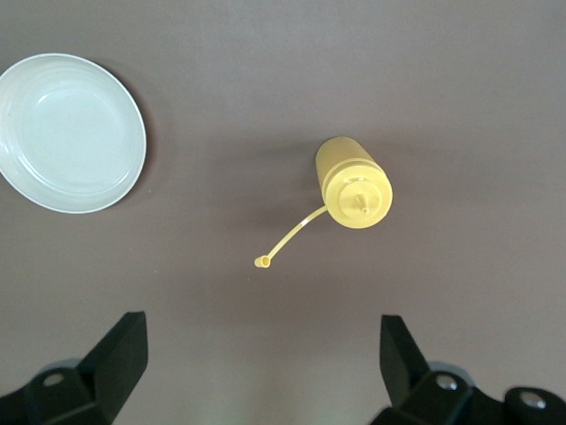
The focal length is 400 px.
Quick check: width of the white plate, in centimetres?
Approximately 19.9 cm
Can you tell how far the white plate is from the camera, in centimetres?
Approximately 50.6 cm
Compute the depth of the yellow bottle at (356,187) in camera coordinates. Use centimetres.
Approximately 35.2 cm
